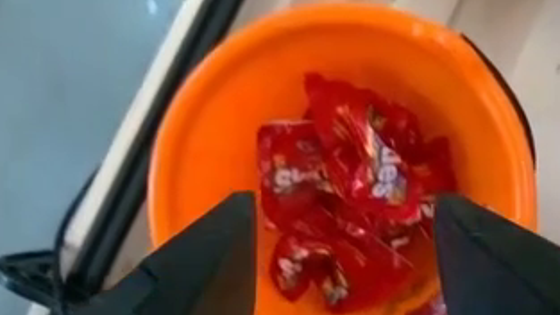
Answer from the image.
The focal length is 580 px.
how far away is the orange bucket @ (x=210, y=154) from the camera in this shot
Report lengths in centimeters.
29.5 centimeters
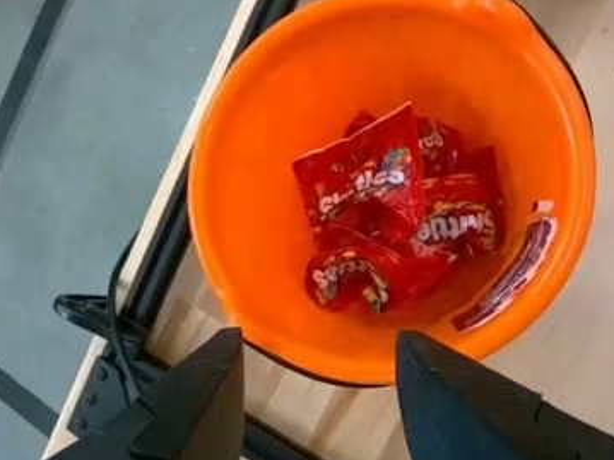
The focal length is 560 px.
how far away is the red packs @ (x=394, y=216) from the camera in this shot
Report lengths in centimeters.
28.3 centimeters
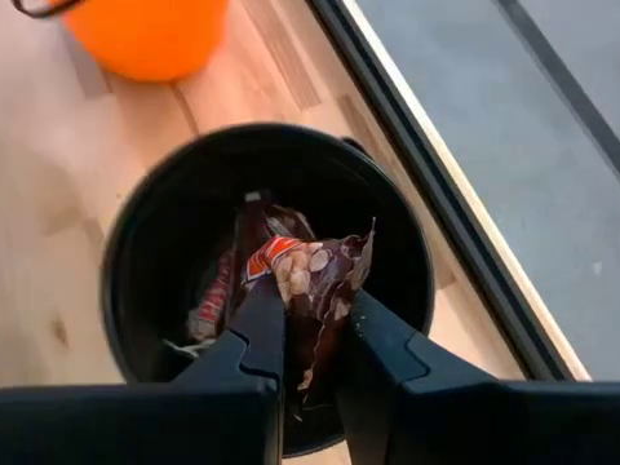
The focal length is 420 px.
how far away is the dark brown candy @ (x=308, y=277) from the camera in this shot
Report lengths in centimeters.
9.0 centimeters
